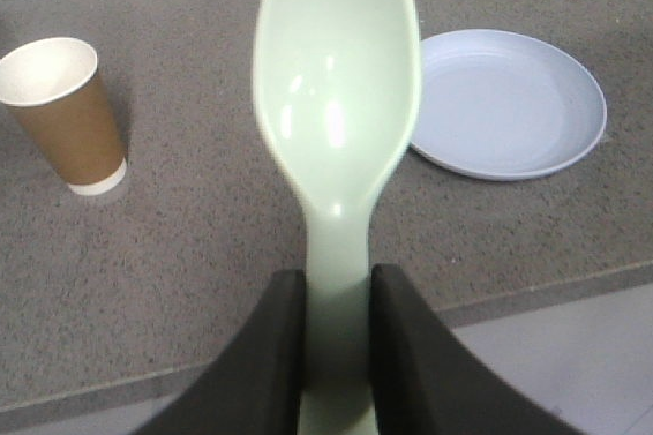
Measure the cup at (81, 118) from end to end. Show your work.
True size: about 14.3 cm
Opposite edges: (22, 46), (125, 172)
Size in pixels = sqrt((125 - 22)^2 + (172 - 46)^2) = 163 px
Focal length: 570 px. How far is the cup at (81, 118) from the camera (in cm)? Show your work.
Depth = focal length * true size / size in pixels = 570 * 14.3 / 163 = 50.0 cm
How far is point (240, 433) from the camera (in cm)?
6.4
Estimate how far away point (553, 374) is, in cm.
63.7
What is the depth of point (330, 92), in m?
0.134
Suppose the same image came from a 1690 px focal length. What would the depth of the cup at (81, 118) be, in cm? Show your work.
Depth = focal length * true size / size in pixels = 1690 * 14.3 / 163 = 148.3 cm
